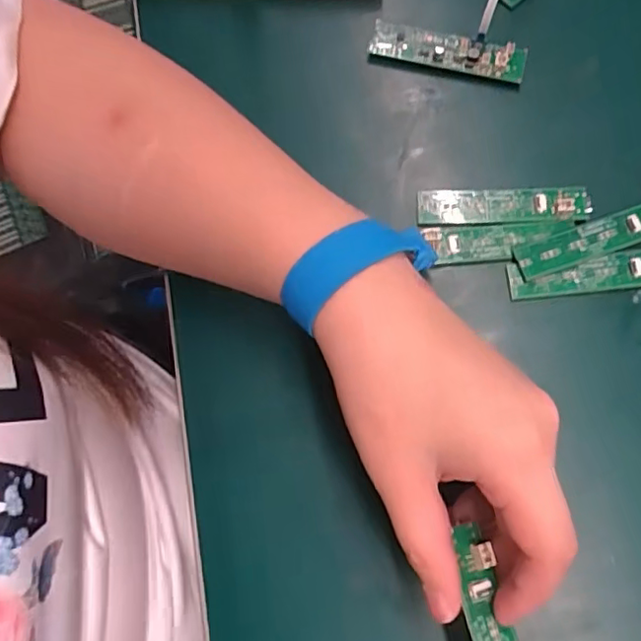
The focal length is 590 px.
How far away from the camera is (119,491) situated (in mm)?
274

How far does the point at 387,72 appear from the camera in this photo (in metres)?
0.309

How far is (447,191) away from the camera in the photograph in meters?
0.284

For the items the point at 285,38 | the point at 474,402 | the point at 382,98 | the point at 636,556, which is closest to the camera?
the point at 474,402

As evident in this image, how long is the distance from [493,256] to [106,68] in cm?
19.1

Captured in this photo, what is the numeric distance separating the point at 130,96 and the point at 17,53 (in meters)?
0.051

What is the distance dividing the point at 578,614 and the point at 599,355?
110mm

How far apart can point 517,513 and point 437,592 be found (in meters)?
0.047

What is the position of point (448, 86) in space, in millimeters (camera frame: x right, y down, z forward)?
(68, -124, 300)

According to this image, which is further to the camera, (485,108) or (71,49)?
(485,108)

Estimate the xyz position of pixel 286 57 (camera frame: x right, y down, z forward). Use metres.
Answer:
(-0.019, -0.155, 0.343)

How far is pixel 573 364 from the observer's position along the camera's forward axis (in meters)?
0.263

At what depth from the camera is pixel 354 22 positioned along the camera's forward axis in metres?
0.319

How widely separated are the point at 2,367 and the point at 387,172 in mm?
192

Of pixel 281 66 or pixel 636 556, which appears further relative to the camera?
pixel 281 66

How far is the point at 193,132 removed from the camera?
248mm

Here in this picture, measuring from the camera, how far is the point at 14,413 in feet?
0.676

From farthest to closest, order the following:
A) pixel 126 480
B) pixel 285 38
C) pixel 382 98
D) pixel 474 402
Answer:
pixel 285 38
pixel 382 98
pixel 126 480
pixel 474 402

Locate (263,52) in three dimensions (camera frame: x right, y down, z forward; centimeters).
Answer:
(-3.3, -16.0, 35.0)

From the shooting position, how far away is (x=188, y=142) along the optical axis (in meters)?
0.244

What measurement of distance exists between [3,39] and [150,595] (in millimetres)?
249

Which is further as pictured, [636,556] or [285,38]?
[285,38]

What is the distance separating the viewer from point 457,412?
188 mm
